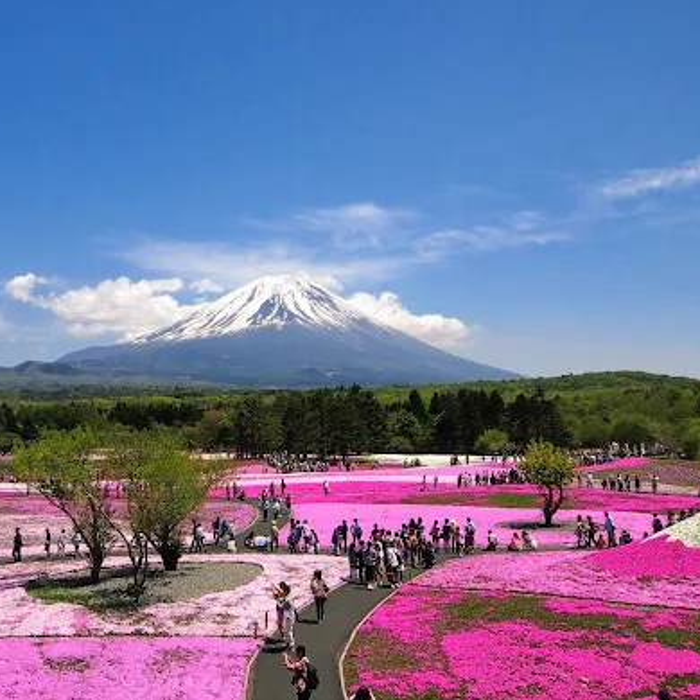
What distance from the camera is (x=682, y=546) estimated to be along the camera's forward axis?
107 feet

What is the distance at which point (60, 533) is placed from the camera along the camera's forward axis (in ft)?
159

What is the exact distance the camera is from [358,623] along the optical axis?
26553 mm

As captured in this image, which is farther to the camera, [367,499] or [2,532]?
[367,499]

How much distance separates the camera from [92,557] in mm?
33465

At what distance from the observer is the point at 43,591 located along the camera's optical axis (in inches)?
1234

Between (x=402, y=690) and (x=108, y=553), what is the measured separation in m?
24.4

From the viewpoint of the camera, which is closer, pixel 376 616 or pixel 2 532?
pixel 376 616

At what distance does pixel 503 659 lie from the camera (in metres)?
22.1

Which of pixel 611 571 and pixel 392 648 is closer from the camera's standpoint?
pixel 392 648

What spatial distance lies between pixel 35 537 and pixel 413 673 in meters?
34.3

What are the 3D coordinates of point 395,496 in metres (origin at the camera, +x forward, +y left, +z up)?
(62.72, -3.48, -11.61)

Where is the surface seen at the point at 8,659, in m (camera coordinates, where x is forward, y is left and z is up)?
(22.22, 9.93, -8.99)

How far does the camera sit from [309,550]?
41.6 metres

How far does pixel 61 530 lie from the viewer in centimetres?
4938

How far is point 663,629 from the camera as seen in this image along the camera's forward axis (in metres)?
24.9

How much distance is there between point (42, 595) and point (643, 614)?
875 inches

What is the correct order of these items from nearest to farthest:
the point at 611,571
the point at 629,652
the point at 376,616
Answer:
the point at 629,652 < the point at 376,616 < the point at 611,571

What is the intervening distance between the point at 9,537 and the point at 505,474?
4546 centimetres

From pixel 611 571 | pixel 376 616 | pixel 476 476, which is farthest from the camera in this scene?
pixel 476 476

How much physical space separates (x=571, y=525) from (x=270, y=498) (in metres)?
20.5

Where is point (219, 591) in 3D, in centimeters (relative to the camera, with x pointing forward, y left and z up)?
(3079, 519, -953)

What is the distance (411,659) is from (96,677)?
28.6ft
